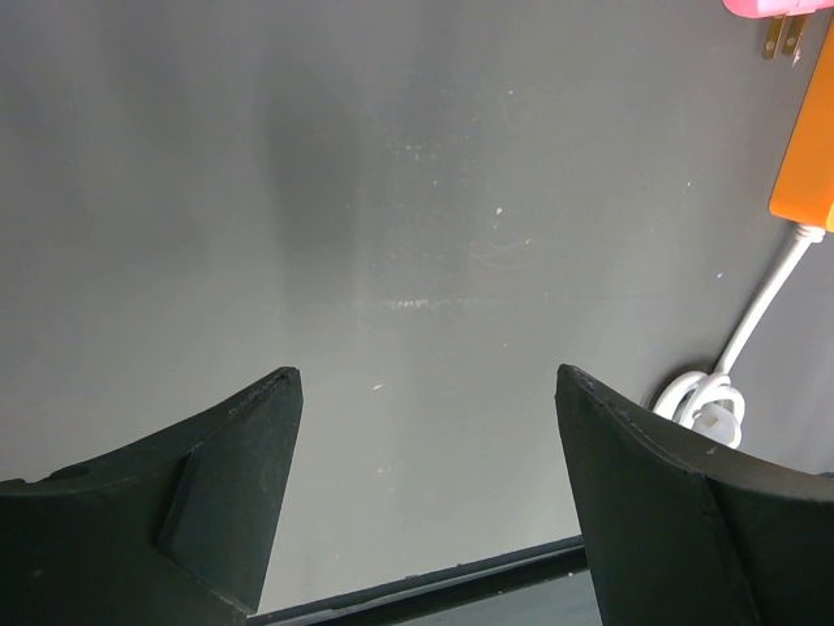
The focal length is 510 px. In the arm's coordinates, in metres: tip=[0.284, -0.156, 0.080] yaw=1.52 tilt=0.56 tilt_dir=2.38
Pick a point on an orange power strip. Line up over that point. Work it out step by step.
Orange power strip: pixel (803, 192)
Where the gripper would land: (366, 294)
Gap right in the picture ≈ 0.217 m
Gap up in the picture ≈ 0.024 m
Picture right, in the arm's axes = (cos(yaw), sin(yaw)) = (cos(1.52), sin(1.52)) = (0.051, 0.999)
Picture up, in the arm's axes = (-sin(yaw), cos(yaw)) = (-0.999, 0.051)
Move = gap right × picture right + gap up × picture up = 0.217 × (0.051, 0.999) + 0.024 × (-0.999, 0.051) = (-0.013, 0.218) m
New position = tip + move = (0.284, -0.156) + (-0.013, 0.218) = (0.271, 0.062) m
Length of the move = √((-0.013)² + 0.218²) = 0.218 m
Lined up before the move (within 0.02 m)? 0.218 ≥ 0.02, so no
